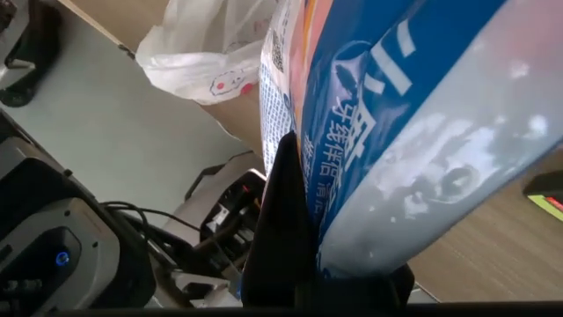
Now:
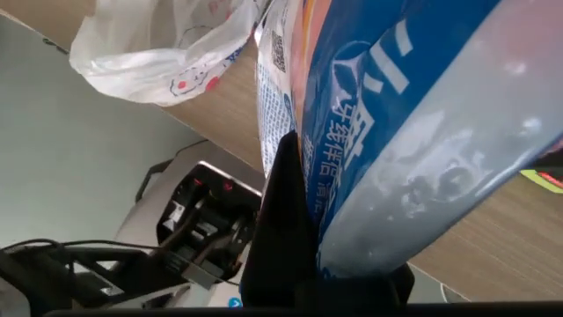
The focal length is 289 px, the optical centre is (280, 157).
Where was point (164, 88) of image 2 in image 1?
[206, 87]
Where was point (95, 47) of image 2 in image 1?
[157, 49]
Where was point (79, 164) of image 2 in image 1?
[123, 161]
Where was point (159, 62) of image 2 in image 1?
[204, 64]
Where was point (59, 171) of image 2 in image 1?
[105, 165]
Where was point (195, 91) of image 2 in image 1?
[231, 93]
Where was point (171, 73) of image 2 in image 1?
[212, 74]
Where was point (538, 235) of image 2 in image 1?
[543, 262]
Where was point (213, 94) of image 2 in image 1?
[247, 99]
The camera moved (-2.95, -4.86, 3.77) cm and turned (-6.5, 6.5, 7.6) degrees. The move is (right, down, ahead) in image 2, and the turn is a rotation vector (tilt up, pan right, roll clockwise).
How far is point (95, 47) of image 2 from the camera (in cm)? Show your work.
In image 1: (157, 49)
Lens distortion: small
Corrected for the turn = (157, 49) rotated by (6.5, -6.5, -7.6) degrees = (91, 24)
Disparity in y = 24 - 47 = -23 px
Pixels from centre = 24 - 157 = -133 px
Depth = (focal length * move down - pixels from centre * move ahead) / disparity = (289 * (-4.86) - (-133) * 3.77) / (-23) = (-1404.54 - (-501.41)) / (-23) = -903.13 / (-23) = 39.3 cm
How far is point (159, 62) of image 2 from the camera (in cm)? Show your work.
In image 1: (204, 64)
Lens distortion: small
Corrected for the turn = (204, 64) rotated by (6.5, -6.5, -7.6) degrees = (148, 36)
Disparity in y = 36 - 62 = -26 px
Pixels from centre = 36 - 157 = -121 px
Depth = (focal length * move down - pixels from centre * move ahead) / disparity = (289 * (-4.86) - (-121) * 3.77) / (-26) = (-1404.54 - (-456.17)) / (-26) = -948.37 / (-26) = 36.5 cm
